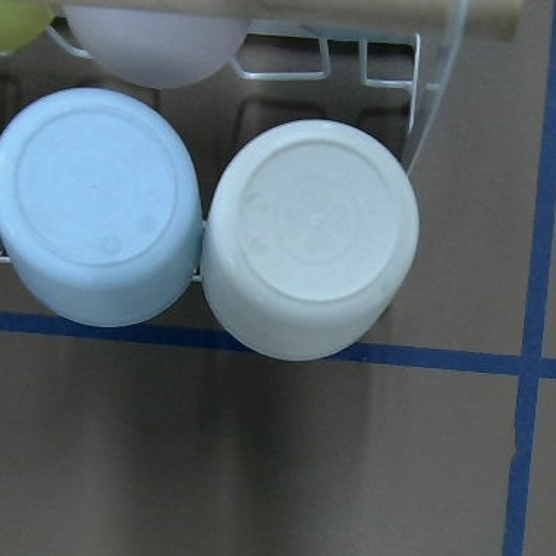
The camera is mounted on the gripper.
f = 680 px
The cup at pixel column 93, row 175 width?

Somewhere near 5.6 cm.

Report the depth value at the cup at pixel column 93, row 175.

I'd say 18.9 cm.

